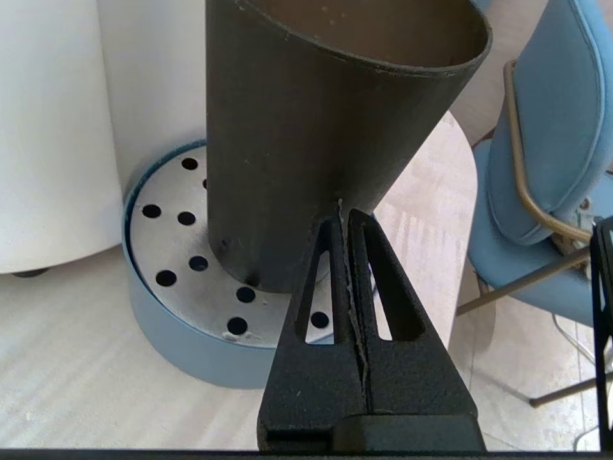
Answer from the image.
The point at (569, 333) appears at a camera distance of 129.3cm.
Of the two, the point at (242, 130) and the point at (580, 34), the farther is the point at (580, 34).
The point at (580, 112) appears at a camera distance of 56.9cm.
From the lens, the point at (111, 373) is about 18.5cm away.
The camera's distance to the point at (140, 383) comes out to 18.5cm.
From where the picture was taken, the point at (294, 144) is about 10.5cm away.
